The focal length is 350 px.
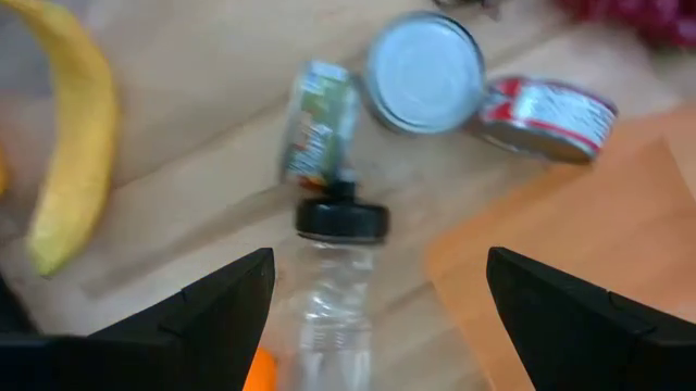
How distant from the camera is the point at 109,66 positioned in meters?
0.27

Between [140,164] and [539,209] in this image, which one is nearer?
[140,164]

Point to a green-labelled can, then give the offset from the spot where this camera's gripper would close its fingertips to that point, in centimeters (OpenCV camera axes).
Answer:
(322, 120), offset (-2.6, -6.3, 8.9)

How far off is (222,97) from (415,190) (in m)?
0.17

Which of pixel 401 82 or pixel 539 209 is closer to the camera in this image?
pixel 401 82

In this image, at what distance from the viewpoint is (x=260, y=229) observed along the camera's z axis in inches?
11.14

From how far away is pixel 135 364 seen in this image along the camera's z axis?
0.05 m

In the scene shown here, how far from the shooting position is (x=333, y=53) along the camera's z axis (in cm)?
27.7

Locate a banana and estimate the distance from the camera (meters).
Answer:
(75, 129), 0.245 meters

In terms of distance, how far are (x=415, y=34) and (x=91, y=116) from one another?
9.33 inches

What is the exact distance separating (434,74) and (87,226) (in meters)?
0.27

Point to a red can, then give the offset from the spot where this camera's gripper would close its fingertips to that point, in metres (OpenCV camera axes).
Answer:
[548,112], offset (0.113, -0.073, 0.108)

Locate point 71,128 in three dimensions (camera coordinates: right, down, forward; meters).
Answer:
(-0.197, -0.049, 0.245)

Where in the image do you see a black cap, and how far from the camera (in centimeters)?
(343,222), 22.4 centimeters

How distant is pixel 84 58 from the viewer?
0.23 metres

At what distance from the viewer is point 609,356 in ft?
0.21

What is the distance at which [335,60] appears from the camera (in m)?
0.28

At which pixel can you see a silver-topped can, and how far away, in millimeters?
(423, 71), 253 millimeters

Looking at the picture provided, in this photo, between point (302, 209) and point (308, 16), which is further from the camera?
point (308, 16)

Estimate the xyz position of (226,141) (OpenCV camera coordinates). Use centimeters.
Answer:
(-9.8, -4.5, 27.6)

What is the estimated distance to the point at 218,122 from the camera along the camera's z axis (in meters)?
0.28

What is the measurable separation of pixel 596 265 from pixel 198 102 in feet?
1.18
